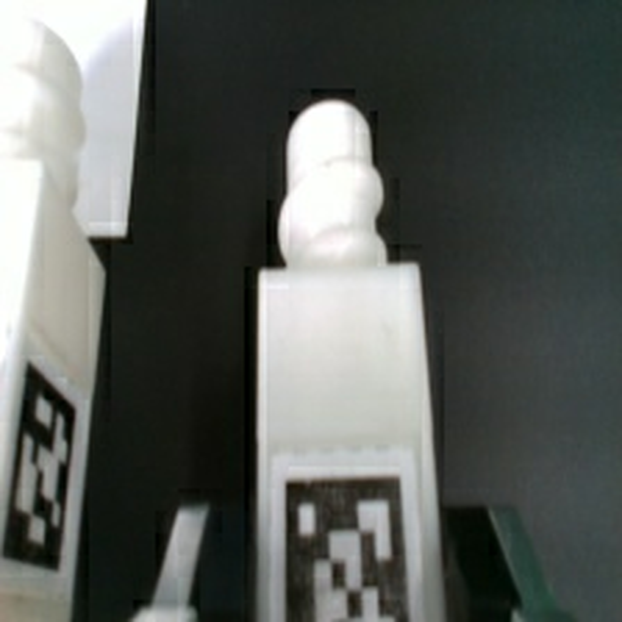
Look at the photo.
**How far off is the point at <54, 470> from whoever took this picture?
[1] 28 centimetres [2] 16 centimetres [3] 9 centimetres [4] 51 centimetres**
3

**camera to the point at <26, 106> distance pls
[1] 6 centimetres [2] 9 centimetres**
2

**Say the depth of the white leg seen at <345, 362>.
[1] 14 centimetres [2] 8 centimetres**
2

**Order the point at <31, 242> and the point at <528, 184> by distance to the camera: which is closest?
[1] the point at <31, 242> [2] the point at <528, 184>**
1

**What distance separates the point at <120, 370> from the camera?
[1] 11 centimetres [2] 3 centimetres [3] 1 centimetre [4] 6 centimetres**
1

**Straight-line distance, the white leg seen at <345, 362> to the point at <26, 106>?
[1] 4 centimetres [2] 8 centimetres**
2

